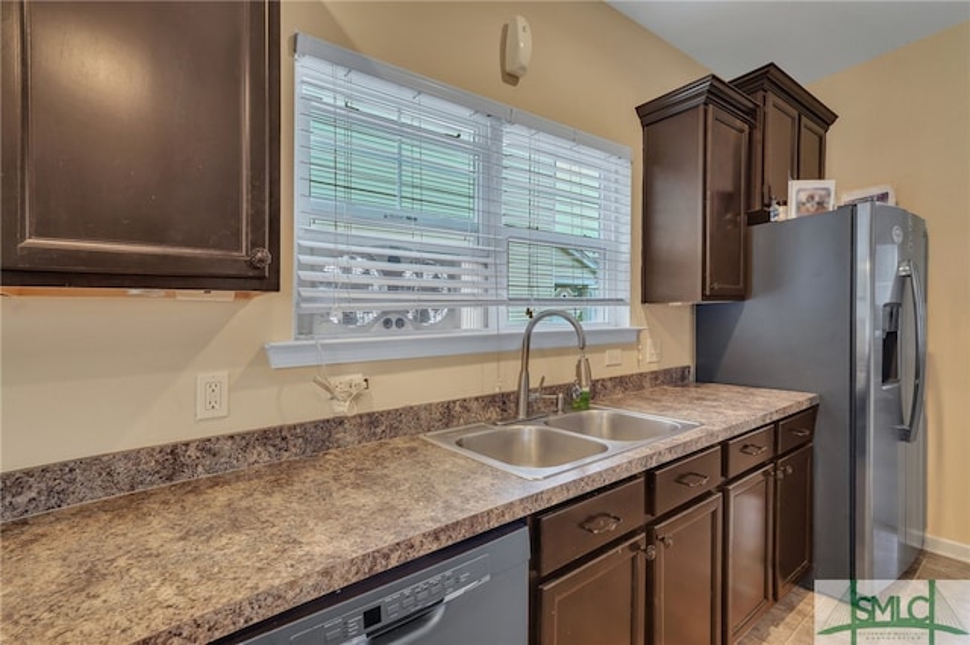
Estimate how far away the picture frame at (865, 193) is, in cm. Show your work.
Endpoints: (842, 195), (896, 195)
True size ≈ 30.8 cm
Size in the image = 896 - 842 = 54 px
Focal length ≈ 490 px
Depth = focal length · true size / size in the image = 490 · 30.8 / 54 = 279.5 cm
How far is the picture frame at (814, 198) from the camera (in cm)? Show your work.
Endpoints: (787, 198), (835, 198)
True size ≈ 23.4 cm
Size in the image = 835 - 787 = 48 px
Depth = focal length · true size / size in the image = 490 · 23.4 / 48 = 238.9 cm
